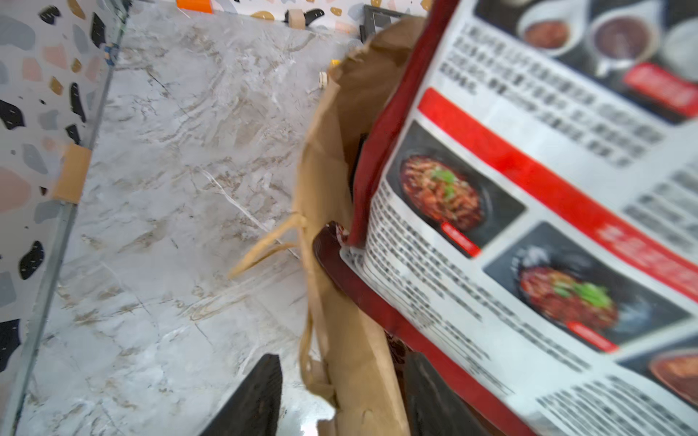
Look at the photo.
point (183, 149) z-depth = 39 cm
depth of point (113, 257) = 32 cm
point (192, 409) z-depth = 29 cm
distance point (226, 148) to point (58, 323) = 29 cm
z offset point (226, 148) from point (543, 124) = 34 cm
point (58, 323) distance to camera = 29 cm
